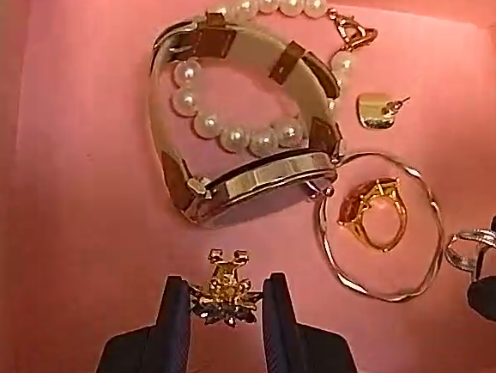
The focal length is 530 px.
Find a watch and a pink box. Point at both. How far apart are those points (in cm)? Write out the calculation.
Watch: pixel (270, 182), depth ≈ 13.2 cm
Pink box: pixel (75, 236), depth ≈ 15.1 cm
Offset across the image ≈ 5.9 cm
Depth offset = 15.1 - 13.2 = 1.9 cm
Total distance = √(offset across the image² + depth offset²) = √(5.9² + 1.9²) = 6.2 cm
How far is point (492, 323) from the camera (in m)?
0.174
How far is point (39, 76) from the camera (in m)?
0.163
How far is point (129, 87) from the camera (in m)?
0.169
